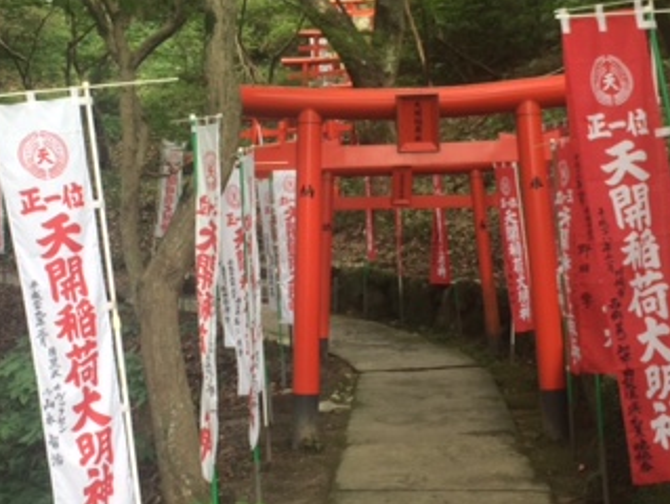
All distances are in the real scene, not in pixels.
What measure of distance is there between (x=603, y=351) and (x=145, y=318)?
2.68m

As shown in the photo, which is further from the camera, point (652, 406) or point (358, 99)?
point (358, 99)

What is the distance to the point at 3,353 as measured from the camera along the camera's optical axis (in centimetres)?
1507

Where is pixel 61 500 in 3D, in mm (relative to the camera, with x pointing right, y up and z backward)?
(-1285, -1166, -5007)

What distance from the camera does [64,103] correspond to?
5.16 metres

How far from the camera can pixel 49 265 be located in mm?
5101

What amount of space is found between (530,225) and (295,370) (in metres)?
2.46

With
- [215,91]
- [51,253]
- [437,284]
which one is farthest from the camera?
[437,284]

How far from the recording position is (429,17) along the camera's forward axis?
1933cm

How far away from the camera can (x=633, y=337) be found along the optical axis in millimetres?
5461

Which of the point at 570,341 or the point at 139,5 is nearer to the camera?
the point at 570,341

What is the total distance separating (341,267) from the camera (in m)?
18.2

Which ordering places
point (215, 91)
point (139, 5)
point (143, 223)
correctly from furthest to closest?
point (143, 223), point (139, 5), point (215, 91)

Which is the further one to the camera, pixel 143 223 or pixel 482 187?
pixel 143 223

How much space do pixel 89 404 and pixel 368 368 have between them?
7919 millimetres

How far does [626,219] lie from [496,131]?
13521 millimetres

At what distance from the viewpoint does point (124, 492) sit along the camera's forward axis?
5.15 m

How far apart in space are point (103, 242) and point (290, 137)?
27.8 feet

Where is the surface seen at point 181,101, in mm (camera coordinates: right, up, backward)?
(-2877, 2819, -19489)

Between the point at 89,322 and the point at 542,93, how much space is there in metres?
5.64

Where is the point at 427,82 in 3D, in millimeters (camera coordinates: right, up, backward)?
(1750, 3207, -19756)

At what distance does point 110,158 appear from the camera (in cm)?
2296

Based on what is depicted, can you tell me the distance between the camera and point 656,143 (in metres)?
5.58
